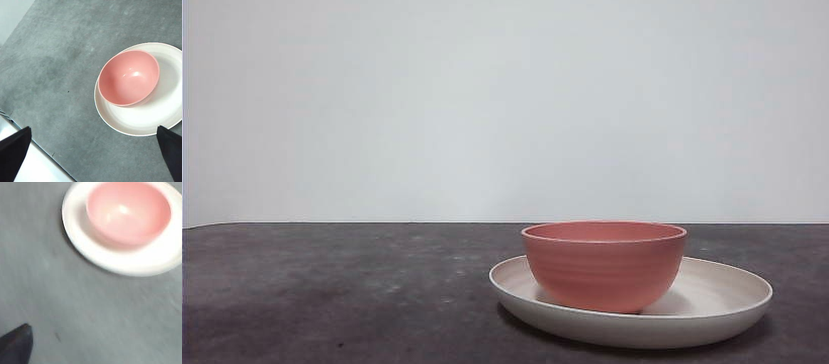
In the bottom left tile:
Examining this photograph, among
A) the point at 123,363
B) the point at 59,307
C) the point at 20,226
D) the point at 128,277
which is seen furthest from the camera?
the point at 20,226

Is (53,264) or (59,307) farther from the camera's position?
(53,264)

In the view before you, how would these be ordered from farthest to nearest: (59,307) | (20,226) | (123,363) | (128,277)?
(20,226) → (128,277) → (59,307) → (123,363)

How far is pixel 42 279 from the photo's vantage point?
0.433 meters

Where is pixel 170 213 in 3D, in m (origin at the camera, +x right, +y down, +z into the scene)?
(0.111, -0.084, 0.444)

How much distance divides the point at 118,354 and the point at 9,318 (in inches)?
5.25

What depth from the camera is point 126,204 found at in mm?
494

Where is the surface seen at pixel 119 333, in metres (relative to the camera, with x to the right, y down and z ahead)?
(0.035, 0.074, 0.401)

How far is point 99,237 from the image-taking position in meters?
0.458

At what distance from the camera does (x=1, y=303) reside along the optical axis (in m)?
0.412

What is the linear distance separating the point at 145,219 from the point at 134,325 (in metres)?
0.169

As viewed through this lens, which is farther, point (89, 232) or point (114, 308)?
point (89, 232)

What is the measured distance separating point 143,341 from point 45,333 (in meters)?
0.116

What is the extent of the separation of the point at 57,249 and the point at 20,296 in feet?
0.274

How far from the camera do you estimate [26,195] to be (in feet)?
1.664

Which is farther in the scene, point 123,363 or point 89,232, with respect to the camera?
point 89,232

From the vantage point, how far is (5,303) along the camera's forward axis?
0.412 meters

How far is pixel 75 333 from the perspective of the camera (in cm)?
39.8

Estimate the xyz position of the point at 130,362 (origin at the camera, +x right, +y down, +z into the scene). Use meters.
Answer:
(0.046, 0.105, 0.383)

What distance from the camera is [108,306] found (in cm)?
41.9

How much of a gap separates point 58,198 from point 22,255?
0.118 m

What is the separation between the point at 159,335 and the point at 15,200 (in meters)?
0.288

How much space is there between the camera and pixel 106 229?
0.477m
